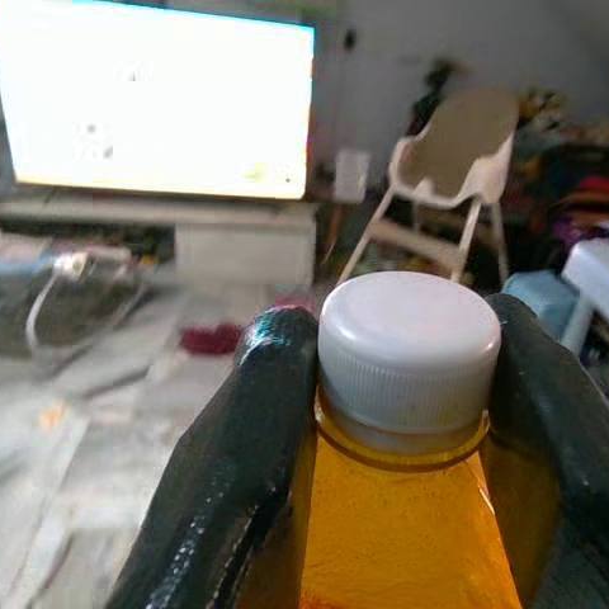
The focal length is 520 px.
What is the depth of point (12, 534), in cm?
100.8
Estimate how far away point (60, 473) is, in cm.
114.7
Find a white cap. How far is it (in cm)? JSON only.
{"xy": [409, 339], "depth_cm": 7.1}
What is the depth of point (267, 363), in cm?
6.9
